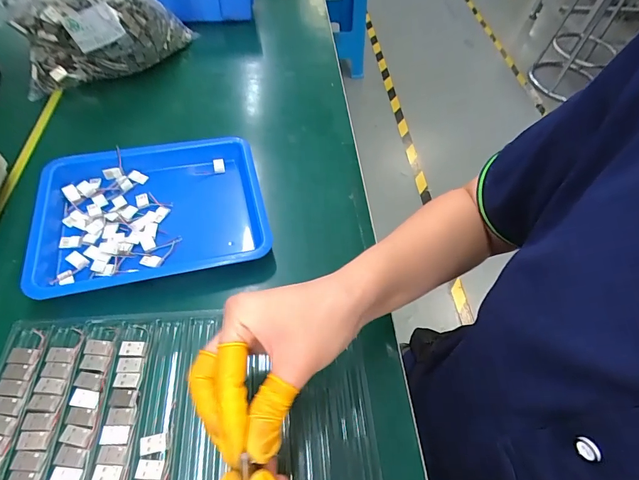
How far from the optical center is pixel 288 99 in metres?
0.54

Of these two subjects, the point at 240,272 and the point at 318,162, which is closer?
the point at 240,272

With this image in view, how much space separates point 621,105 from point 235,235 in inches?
12.61

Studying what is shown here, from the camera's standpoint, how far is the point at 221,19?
643 mm

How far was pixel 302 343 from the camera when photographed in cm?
22.3

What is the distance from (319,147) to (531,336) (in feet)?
1.11

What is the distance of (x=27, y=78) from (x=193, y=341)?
44.0cm

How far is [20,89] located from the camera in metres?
0.49

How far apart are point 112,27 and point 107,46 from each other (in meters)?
0.03

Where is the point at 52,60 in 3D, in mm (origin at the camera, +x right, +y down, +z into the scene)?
(-346, -232, 490)

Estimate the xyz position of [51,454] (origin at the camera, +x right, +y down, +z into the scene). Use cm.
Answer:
(-18.9, 15.1, 26.7)

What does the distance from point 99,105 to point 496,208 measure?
53.8cm

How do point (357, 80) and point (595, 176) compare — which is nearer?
point (595, 176)

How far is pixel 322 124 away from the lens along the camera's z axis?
50.7 cm

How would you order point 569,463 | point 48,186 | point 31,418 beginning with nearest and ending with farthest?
1. point 569,463
2. point 31,418
3. point 48,186

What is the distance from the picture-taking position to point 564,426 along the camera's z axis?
185 millimetres

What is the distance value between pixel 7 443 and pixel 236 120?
0.43m

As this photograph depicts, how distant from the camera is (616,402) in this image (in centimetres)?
16.2

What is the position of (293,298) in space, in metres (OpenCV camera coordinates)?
(-0.016, 0.036, 0.233)

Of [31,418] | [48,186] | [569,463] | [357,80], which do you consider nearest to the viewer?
[569,463]

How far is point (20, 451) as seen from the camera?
267 mm

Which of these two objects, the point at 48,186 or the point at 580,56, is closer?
the point at 48,186

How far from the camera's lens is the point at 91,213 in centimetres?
39.0
